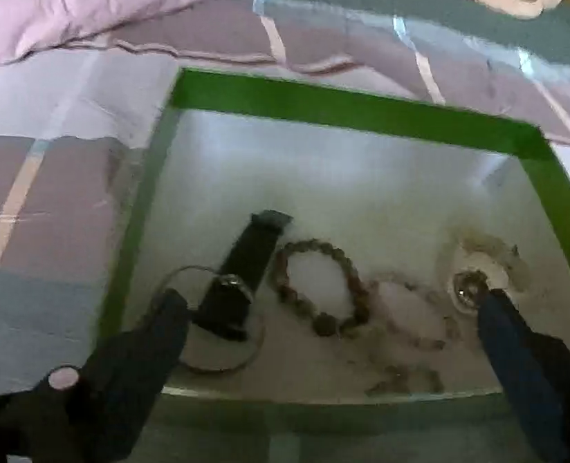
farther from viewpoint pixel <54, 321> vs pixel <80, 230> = pixel <80, 230>
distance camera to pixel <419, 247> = 29 cm
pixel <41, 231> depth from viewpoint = 25 cm
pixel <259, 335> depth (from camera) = 22 cm
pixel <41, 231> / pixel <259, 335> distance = 16 cm
